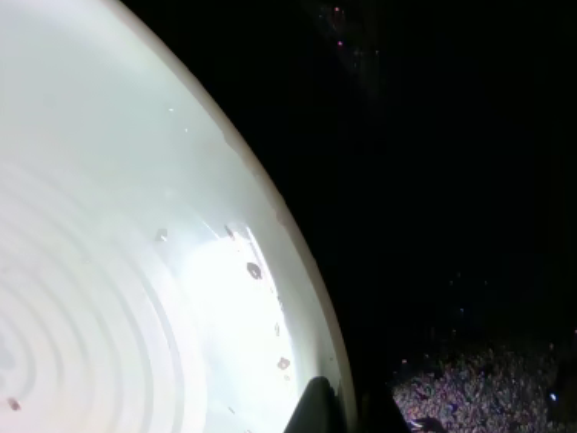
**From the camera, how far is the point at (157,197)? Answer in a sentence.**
The distance between the lens and the point at (157,197) is 0.094m.

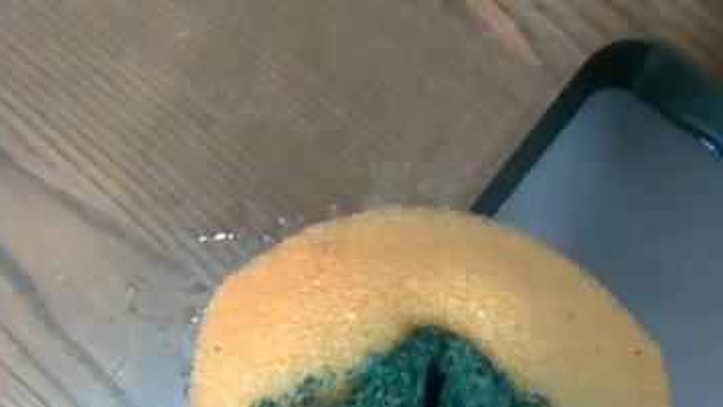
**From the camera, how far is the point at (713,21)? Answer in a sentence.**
The distance between the lens and the point at (713,21) is 0.306m.

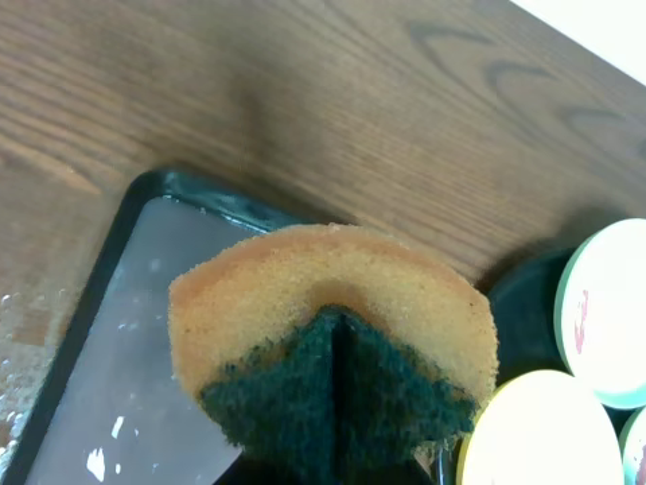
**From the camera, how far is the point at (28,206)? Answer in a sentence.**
The distance between the lens and the point at (28,206) is 0.281m.

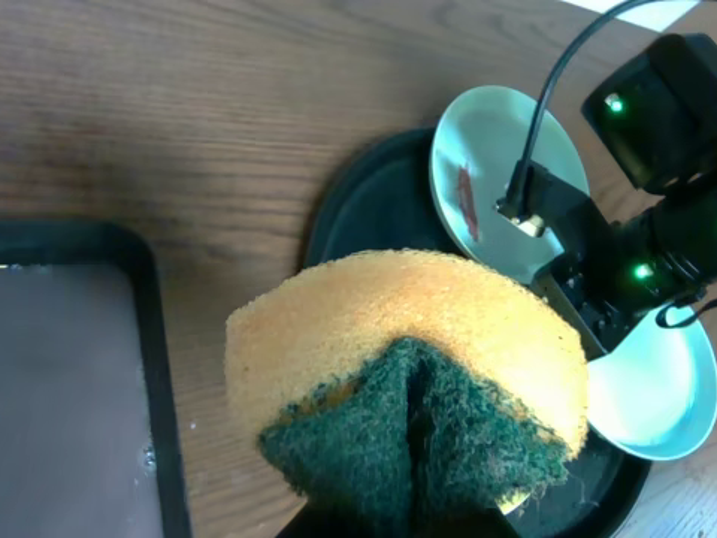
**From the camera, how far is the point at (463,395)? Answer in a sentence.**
The distance between the lens and the point at (463,395) is 0.059m.

